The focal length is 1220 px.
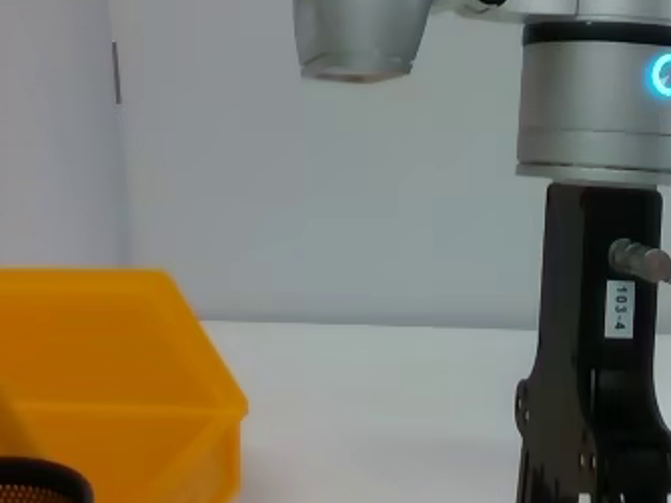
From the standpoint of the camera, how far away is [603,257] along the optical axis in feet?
1.271

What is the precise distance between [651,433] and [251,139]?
54.1 centimetres

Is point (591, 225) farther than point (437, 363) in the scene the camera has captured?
No

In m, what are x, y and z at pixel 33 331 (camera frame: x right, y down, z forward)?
(-0.133, 0.035, 0.555)

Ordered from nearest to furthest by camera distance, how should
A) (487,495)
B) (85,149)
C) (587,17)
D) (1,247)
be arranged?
1. (587,17)
2. (487,495)
3. (1,247)
4. (85,149)

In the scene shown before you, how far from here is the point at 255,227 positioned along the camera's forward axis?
88.9 centimetres

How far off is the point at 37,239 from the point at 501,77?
0.322 m

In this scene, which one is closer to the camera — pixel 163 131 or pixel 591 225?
pixel 591 225

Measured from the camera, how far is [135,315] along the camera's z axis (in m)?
0.541

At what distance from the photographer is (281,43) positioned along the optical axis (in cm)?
85.2

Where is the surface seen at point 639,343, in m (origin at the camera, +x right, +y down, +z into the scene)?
(0.097, 0.030, 0.387)

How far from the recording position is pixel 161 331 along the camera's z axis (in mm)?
540

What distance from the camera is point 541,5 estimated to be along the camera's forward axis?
0.384 meters

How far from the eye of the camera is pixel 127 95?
892mm

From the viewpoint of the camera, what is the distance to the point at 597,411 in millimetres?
382

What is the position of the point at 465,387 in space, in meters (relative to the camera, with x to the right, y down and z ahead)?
(0.078, 0.081, 0.732)

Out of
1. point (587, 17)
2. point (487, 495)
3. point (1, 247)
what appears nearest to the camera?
point (587, 17)

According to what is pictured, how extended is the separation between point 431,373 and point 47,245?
0.264 metres

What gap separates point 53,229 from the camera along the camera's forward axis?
820 millimetres

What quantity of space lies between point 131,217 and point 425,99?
0.788 ft

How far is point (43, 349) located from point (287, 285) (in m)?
0.350

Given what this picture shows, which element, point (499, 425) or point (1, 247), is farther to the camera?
point (1, 247)

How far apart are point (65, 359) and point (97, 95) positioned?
0.354m
